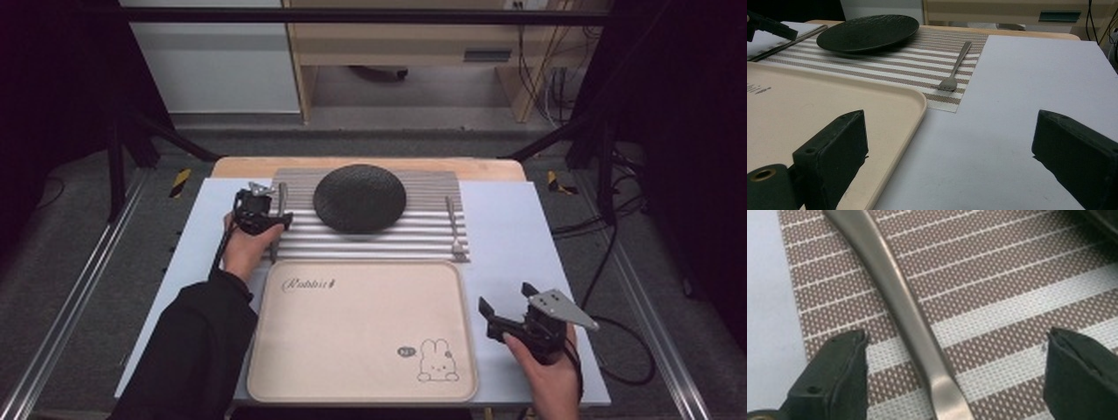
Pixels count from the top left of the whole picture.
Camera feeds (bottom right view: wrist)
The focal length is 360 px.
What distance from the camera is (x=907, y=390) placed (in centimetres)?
12.2

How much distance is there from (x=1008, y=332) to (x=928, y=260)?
4.7 centimetres

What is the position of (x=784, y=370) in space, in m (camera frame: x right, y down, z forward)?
(-0.053, 0.020, 0.127)

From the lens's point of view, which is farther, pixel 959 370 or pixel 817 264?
pixel 817 264

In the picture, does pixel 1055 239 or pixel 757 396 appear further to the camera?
pixel 1055 239

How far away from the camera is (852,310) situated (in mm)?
141

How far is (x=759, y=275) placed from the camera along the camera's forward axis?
0.153 metres

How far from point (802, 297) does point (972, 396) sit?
0.257 feet

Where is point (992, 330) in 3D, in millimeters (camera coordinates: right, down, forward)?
(22, 6, 134)

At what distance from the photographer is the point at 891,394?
0.399 ft

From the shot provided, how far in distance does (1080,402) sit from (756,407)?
10.2 cm

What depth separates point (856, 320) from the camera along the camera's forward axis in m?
0.139

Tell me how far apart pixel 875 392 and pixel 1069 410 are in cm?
6.5

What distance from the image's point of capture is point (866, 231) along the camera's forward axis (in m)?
0.158

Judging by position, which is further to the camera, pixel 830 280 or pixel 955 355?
pixel 830 280

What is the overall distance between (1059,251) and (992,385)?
6.9cm

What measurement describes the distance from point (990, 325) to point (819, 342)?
0.064 metres

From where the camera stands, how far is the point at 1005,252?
6.14 inches

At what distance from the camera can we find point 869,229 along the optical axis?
158 millimetres

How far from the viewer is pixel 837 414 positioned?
0.070 meters

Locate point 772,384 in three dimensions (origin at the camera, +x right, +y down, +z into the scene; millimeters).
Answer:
(-57, 24, 124)
